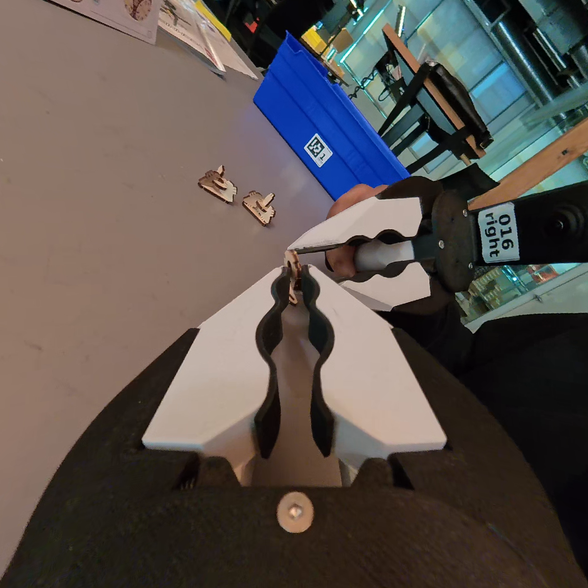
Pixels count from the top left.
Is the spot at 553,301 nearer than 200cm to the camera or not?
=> No.
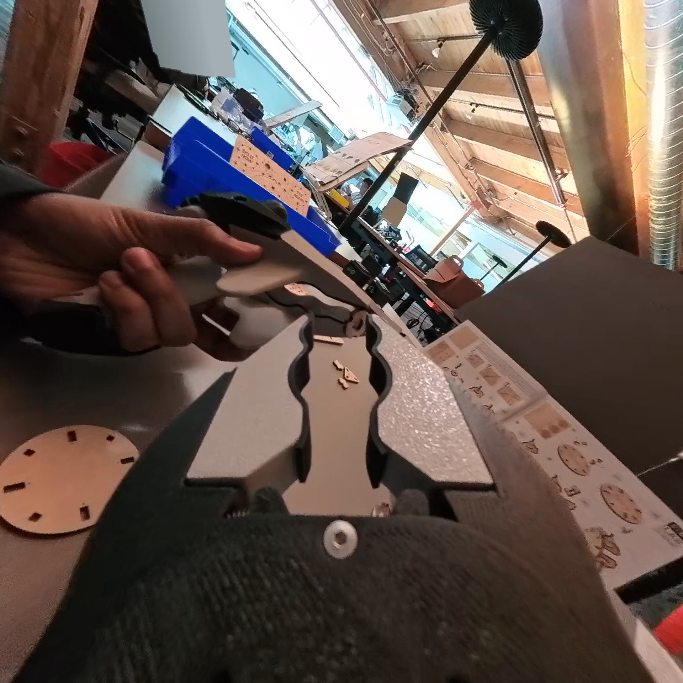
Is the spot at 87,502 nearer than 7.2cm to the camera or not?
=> No.
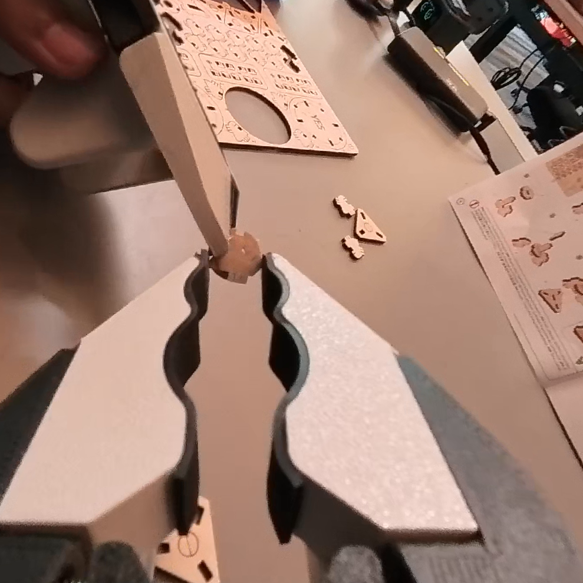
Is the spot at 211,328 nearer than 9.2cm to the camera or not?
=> No.
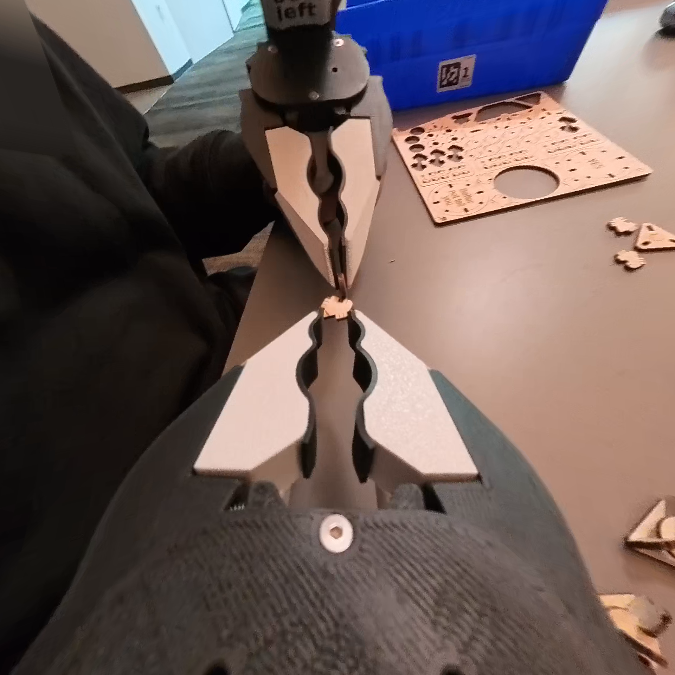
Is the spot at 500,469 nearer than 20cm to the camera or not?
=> Yes.
